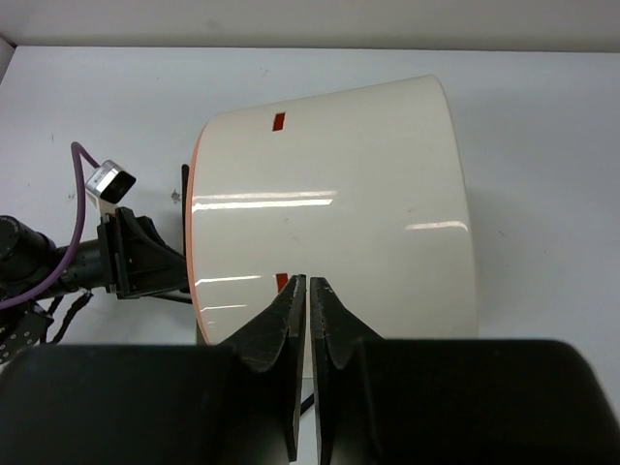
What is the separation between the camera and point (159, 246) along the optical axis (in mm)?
425

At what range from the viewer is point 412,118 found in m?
0.23

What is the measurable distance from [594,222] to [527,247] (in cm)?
7.3

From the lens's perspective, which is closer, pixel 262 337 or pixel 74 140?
pixel 262 337

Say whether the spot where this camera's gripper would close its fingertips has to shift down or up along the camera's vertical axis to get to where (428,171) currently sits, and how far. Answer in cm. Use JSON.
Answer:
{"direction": "up", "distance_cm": 5.4}

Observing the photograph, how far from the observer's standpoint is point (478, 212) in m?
0.44

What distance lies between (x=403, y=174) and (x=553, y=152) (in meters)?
0.33

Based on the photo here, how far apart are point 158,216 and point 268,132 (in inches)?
14.44

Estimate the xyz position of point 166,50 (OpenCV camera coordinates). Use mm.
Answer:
(-243, -312, 655)

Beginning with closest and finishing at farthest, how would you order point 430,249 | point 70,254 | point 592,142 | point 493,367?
point 493,367 < point 430,249 < point 70,254 < point 592,142

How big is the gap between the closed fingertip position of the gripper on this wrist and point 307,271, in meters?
0.07

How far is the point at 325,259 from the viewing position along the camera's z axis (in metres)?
0.22

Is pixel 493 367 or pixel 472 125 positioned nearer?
pixel 493 367

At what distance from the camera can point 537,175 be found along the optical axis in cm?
43.5

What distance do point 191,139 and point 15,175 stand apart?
35.3cm

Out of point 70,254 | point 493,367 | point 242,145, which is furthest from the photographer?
point 70,254

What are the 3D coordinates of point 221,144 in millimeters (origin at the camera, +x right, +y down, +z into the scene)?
(-57, -58, 256)

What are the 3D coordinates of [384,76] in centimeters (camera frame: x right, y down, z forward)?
(10.7, -21.4, 52.4)

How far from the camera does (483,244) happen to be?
0.43 metres

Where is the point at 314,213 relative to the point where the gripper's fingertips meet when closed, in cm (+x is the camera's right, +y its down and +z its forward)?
(0.4, -3.1, 7.3)

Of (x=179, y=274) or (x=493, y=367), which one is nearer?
(x=493, y=367)

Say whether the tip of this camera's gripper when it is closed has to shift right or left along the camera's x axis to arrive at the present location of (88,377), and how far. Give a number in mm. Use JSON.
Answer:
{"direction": "left", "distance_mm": 19}

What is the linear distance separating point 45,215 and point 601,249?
0.78 metres

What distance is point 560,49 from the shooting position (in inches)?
18.63

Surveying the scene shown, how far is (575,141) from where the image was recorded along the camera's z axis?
434mm

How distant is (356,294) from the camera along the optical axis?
8.70 inches

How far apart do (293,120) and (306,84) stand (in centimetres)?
33.2
